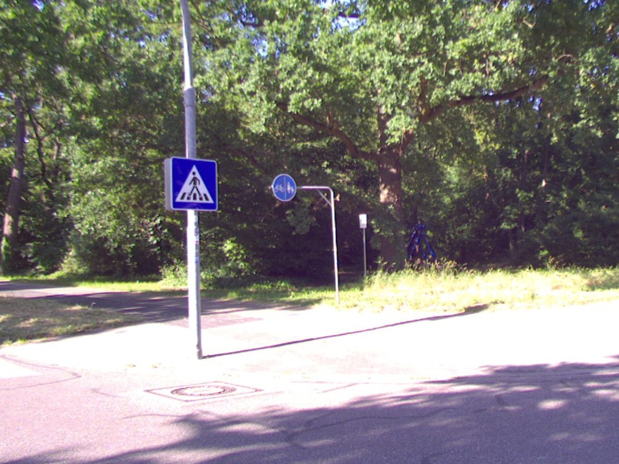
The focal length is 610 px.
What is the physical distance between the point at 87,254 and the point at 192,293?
10.2 meters

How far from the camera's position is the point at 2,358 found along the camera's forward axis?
1007 centimetres

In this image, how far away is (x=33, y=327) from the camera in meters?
13.0

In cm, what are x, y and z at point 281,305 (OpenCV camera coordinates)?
(-70, 187, 1594)

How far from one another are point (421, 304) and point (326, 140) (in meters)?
11.0

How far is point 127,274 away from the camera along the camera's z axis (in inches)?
1250

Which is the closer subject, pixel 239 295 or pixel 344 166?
pixel 239 295

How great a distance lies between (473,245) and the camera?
48.4m

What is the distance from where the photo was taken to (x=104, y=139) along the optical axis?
21.3 meters

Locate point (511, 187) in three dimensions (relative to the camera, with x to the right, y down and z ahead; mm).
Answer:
(12964, -2758, 38168)

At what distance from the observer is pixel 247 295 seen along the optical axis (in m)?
18.8

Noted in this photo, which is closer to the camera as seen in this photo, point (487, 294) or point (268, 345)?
point (268, 345)

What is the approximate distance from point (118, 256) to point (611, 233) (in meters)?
22.6

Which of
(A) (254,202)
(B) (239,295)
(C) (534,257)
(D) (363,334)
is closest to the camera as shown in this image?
(D) (363,334)

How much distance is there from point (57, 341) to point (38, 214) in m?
28.1

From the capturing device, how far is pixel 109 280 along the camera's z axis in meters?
29.3

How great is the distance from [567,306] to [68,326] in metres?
10.9

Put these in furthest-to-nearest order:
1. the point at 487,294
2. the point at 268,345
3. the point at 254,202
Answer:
the point at 254,202 → the point at 487,294 → the point at 268,345

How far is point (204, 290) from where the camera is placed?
22482 mm

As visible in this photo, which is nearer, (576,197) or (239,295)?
(239,295)

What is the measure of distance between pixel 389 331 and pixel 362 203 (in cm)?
1158

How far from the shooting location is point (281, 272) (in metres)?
22.9

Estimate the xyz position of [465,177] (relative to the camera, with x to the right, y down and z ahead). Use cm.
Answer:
(1112, -377, 4272)
